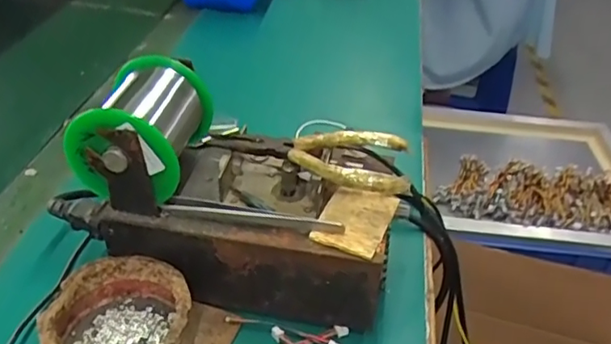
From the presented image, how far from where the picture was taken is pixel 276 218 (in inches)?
13.95

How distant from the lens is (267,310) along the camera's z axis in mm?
381

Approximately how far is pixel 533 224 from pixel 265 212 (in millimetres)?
831

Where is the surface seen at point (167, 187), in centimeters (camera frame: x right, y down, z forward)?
(-8.4, 1.0, 34.8)

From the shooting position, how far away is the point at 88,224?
1.250ft

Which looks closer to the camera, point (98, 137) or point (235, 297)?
point (98, 137)

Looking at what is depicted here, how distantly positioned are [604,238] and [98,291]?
36.90 inches

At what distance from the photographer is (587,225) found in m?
1.057

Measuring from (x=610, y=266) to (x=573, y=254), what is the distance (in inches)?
2.94

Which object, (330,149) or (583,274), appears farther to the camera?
(583,274)

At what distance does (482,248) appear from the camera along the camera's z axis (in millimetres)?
986

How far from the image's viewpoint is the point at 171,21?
0.762 metres

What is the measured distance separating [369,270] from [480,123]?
3.527ft

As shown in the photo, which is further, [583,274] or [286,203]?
[583,274]

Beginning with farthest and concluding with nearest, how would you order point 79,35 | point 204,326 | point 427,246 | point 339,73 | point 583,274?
point 339,73, point 583,274, point 79,35, point 427,246, point 204,326

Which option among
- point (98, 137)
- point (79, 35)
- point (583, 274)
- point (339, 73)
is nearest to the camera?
point (98, 137)

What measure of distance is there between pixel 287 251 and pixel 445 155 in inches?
42.37

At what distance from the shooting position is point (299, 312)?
0.377 metres

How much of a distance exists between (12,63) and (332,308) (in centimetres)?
50.7

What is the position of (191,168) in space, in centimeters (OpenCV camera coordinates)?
(-8.0, -0.3, 40.4)

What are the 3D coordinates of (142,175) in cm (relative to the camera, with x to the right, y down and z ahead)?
(-9.7, 0.2, 34.1)

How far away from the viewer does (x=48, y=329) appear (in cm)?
32.3

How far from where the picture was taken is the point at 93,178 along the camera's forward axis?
1.148 feet
